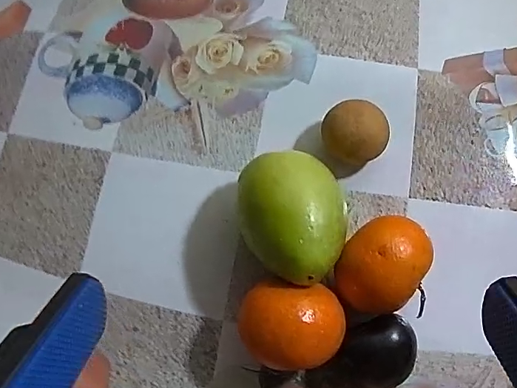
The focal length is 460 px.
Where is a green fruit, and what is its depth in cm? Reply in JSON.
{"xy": [292, 218], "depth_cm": 14.5}
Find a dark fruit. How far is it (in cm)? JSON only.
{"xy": [375, 359], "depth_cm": 14.5}
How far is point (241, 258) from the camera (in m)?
0.180
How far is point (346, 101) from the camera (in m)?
0.181
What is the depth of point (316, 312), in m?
0.141
